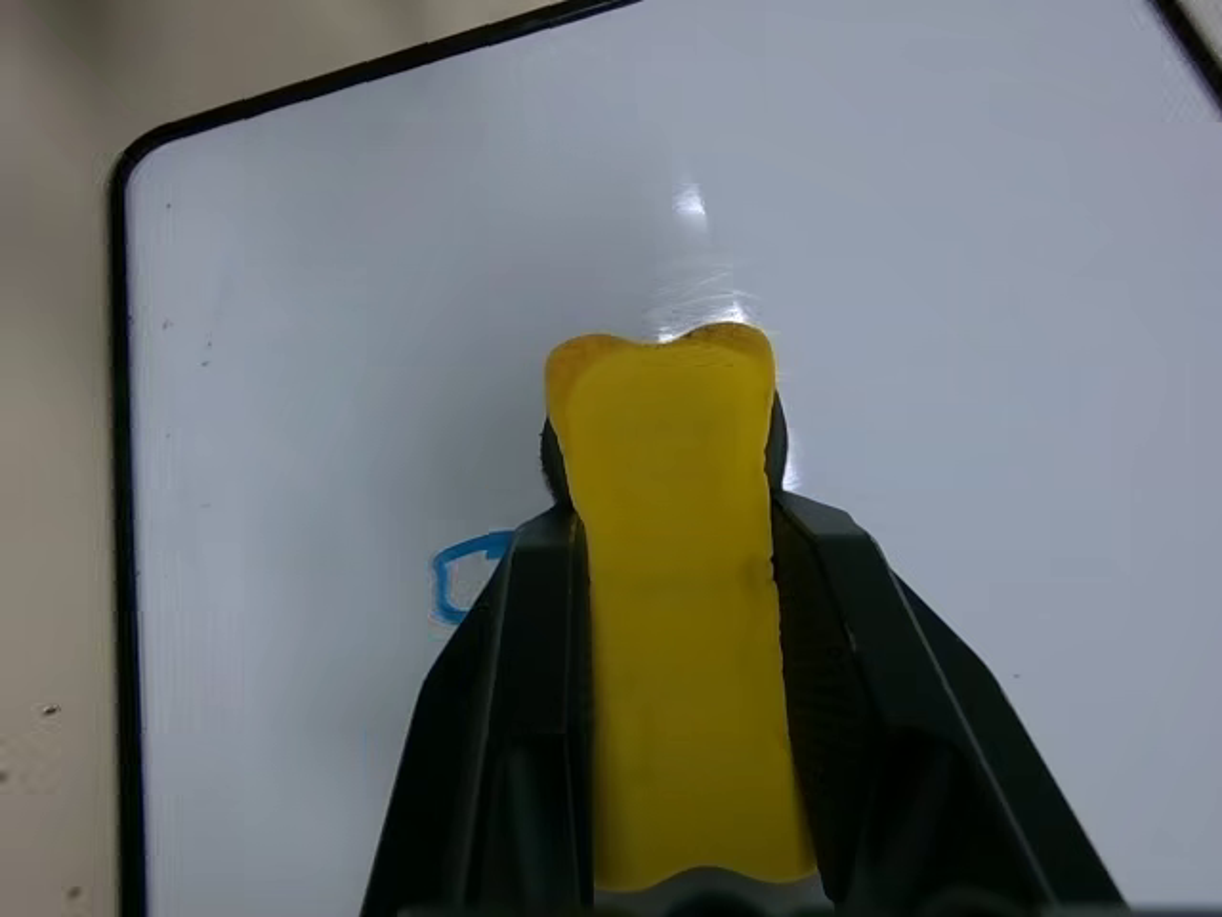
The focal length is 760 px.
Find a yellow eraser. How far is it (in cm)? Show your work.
Location: (673, 629)
Edges: (657, 342), (700, 866)
Span in the image = sqrt((700 - 657)**2 + (866 - 342)**2) = 526 px
Physical span ~ 5.8 cm
Depth = focal length * physical span / span in the image = 760 * 5.8 / 526 = 8.4 cm
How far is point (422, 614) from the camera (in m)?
0.118
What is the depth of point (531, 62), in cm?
14.3
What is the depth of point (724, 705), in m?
0.082
